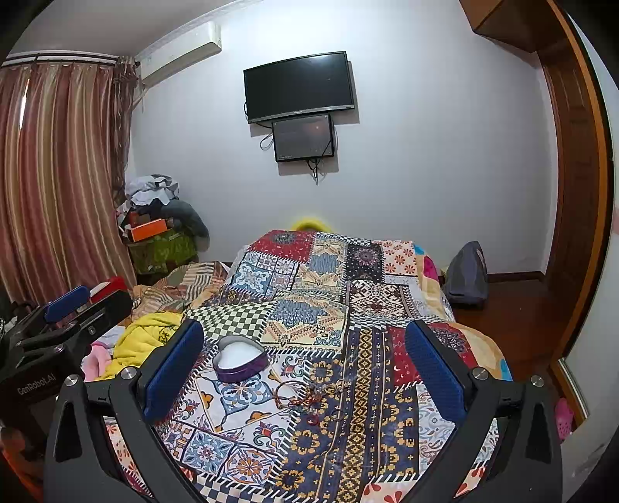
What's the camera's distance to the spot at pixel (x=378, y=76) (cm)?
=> 120.0 centimetres
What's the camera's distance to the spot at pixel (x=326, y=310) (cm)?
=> 56.4 centimetres
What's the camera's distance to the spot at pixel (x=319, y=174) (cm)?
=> 156.6 centimetres
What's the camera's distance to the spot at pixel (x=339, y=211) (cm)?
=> 163.5 centimetres
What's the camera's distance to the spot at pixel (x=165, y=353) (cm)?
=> 7.9 centimetres
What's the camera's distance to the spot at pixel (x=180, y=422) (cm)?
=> 27.4 centimetres
